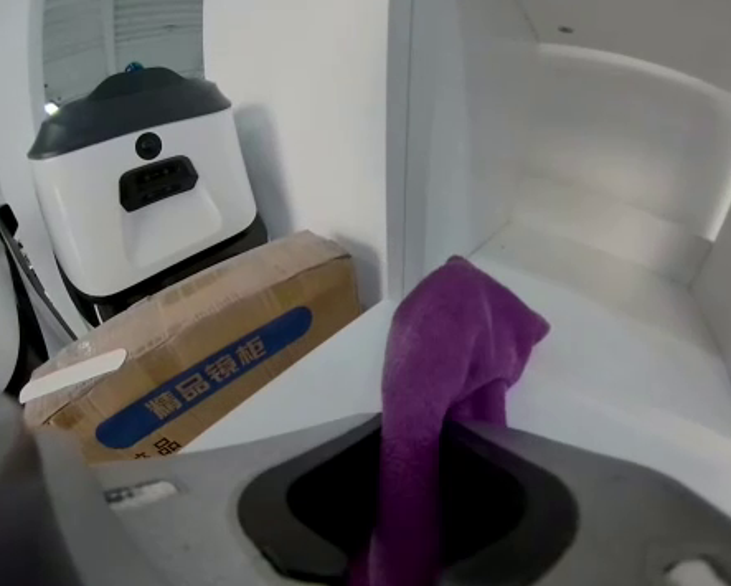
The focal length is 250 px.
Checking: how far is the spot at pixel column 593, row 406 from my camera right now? The distance between the lens and the spot at pixel column 593, row 406 is 9.6 cm.
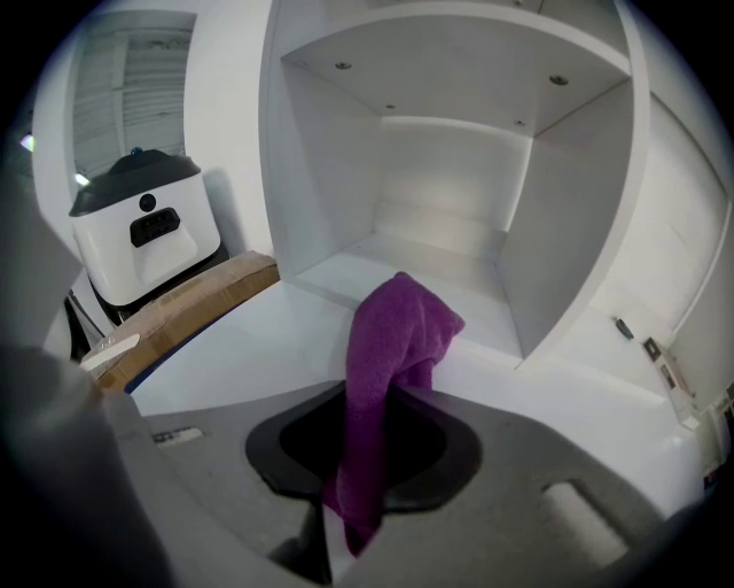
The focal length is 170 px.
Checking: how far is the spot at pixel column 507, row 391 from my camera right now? The distance between the lens and the spot at pixel column 507, row 391 is 10.9 cm.
